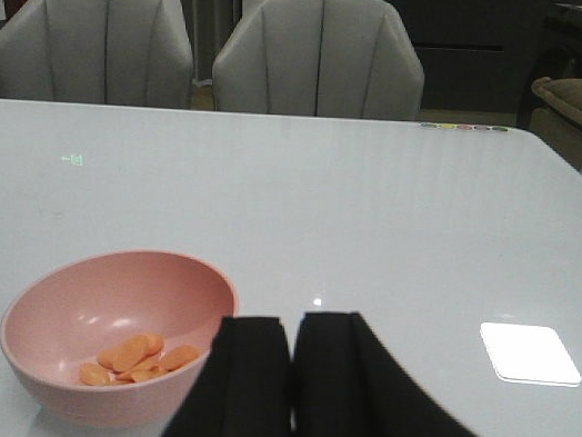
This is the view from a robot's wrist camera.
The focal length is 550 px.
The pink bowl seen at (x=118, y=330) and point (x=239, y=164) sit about thirty-six centimetres from each other.
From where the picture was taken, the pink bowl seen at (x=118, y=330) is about thirty-eight centimetres away.
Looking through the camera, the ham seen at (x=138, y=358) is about thirty-five centimetres away.
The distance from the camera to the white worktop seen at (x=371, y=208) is sixty centimetres.
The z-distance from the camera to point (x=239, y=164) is seventy centimetres.
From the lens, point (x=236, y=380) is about nine centimetres away.
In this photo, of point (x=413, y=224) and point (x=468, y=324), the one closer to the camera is point (x=468, y=324).
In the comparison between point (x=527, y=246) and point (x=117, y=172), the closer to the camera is point (x=527, y=246).
